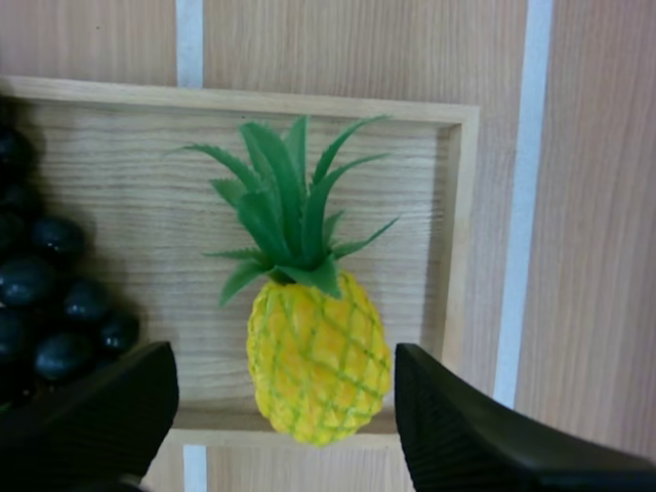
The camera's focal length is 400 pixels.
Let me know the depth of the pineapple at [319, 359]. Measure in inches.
I'd estimate 5.4 in.

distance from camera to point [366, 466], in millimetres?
Approximately 217 mm.

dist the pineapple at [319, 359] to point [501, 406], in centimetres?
~7.2 cm

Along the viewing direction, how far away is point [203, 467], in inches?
It's about 8.3 in away.

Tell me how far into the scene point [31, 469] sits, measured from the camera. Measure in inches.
Close to 2.5 in.

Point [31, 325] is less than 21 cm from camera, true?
Yes.

